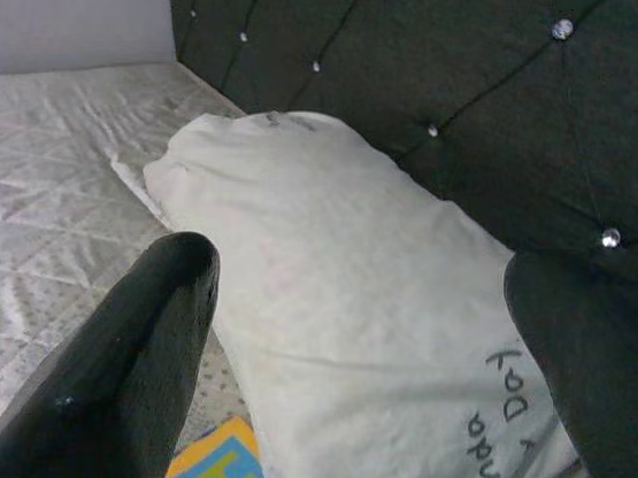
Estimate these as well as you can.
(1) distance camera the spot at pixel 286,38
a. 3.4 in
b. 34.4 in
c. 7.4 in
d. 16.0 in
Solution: b
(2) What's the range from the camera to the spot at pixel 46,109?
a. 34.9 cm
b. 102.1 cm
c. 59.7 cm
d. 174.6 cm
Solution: b
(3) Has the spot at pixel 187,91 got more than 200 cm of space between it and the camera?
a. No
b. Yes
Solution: a
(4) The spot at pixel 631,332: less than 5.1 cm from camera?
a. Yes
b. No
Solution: b
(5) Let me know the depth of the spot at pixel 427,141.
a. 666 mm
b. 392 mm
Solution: a
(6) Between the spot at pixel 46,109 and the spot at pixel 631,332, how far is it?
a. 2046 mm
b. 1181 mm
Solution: b
